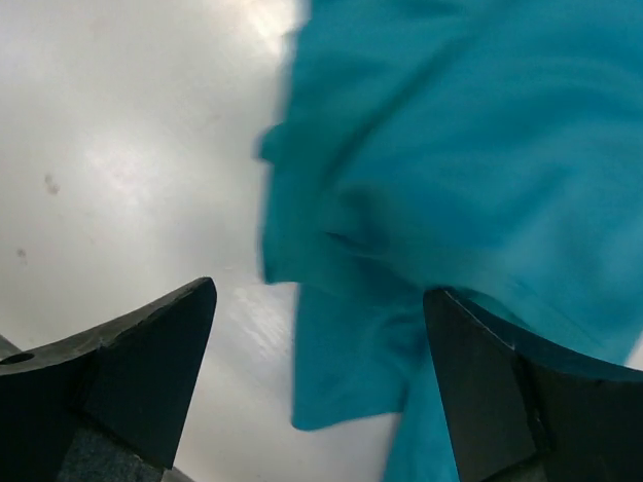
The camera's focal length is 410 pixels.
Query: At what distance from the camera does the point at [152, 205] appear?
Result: 19.5 centimeters.
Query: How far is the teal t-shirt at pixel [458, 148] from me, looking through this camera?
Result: 17.5 centimeters.
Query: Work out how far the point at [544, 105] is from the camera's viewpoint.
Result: 17.1 centimeters.
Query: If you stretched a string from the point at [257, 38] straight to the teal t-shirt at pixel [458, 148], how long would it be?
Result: 9.9 centimeters.
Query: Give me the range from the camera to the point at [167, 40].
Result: 17.0 centimeters.
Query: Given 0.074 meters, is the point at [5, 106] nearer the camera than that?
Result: No.
